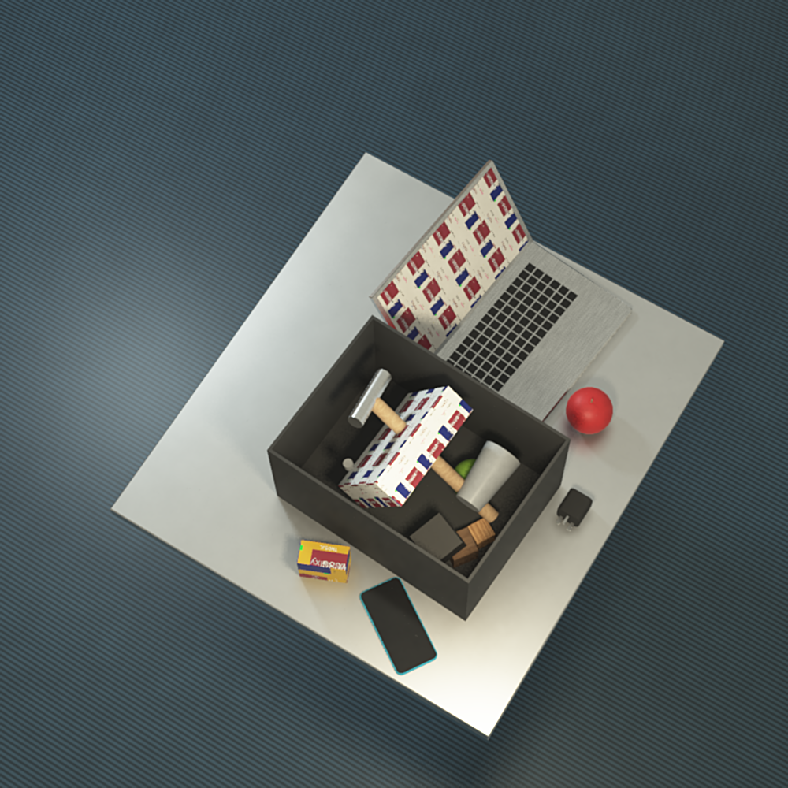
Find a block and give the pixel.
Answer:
(481, 533)

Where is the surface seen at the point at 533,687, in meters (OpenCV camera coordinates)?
(0.296, 0.622, 3.692)

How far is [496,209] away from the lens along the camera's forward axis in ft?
10.33

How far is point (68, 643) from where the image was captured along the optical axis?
3744mm

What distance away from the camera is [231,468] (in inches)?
121.66

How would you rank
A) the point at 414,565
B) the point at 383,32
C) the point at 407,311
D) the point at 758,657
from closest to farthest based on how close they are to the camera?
1. the point at 414,565
2. the point at 407,311
3. the point at 758,657
4. the point at 383,32

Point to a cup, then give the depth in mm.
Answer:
(487, 476), 2936 mm

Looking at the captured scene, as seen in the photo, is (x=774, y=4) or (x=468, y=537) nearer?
(x=468, y=537)

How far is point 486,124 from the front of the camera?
166.98 inches

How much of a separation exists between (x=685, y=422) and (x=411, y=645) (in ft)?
3.98

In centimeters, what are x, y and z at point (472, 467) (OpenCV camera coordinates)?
(13.3, 12.5, 296.1)

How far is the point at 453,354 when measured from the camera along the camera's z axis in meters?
3.16

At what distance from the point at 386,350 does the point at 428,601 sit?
17.37 inches

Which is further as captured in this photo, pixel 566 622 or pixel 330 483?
pixel 566 622

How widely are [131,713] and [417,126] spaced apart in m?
1.56

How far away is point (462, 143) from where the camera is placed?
13.852 ft

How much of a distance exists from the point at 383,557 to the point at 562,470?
13.38 inches

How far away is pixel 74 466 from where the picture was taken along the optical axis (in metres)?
3.90

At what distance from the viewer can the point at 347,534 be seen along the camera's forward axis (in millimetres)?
2986
